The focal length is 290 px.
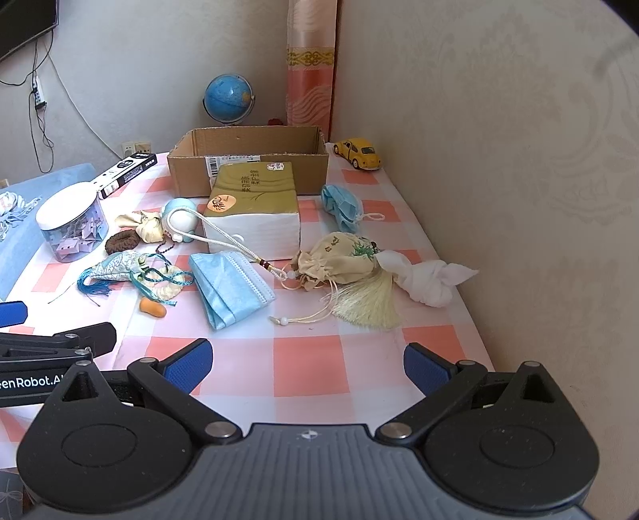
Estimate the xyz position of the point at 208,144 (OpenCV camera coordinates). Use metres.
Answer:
(-0.179, -0.230, 0.473)

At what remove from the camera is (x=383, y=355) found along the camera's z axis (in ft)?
0.764

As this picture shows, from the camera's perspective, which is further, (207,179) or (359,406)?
(207,179)

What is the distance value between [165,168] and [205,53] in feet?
3.046

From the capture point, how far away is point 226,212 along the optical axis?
275 mm

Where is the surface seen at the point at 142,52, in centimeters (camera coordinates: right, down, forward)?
(-75.9, -100.9, 91.2)

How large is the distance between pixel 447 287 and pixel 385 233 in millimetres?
123

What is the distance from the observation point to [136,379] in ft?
0.234

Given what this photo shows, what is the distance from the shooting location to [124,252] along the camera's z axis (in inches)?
10.93

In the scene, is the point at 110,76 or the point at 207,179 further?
the point at 110,76

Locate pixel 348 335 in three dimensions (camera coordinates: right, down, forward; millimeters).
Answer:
(33, 52, 248)

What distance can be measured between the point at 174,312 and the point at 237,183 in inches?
6.15

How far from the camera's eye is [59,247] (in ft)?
0.944

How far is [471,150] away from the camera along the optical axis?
262 mm

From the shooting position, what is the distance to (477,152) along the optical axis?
0.253 m

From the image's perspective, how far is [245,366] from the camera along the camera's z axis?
0.728 feet

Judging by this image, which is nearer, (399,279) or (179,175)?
(399,279)

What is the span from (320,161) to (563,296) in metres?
0.329

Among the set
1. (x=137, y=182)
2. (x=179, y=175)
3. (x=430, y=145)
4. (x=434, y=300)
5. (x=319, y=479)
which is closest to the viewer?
(x=319, y=479)

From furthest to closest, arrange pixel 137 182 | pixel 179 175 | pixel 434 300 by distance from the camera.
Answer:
1. pixel 137 182
2. pixel 179 175
3. pixel 434 300

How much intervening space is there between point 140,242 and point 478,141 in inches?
16.10

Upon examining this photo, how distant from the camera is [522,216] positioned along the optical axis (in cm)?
20.3

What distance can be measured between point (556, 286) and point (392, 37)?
486 mm
